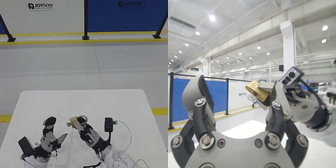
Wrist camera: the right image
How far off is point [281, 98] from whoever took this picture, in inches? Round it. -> 4
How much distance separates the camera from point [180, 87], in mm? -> 1701
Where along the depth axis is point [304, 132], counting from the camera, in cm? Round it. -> 189
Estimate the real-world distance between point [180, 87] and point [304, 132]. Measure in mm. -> 2801
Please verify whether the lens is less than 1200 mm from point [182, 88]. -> Nope.
